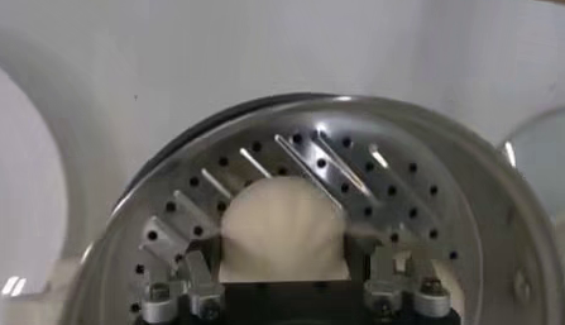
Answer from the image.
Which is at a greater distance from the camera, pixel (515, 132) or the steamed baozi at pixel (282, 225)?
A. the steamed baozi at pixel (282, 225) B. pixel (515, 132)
B. pixel (515, 132)
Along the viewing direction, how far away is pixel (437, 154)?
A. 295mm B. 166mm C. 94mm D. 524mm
A. 295mm
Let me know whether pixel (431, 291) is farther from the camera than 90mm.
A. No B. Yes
B. Yes
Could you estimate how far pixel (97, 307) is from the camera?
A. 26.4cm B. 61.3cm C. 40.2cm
A. 26.4cm
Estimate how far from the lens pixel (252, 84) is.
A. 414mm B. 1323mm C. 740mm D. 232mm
A. 414mm
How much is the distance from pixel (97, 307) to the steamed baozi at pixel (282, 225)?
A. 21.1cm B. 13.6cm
B. 13.6cm
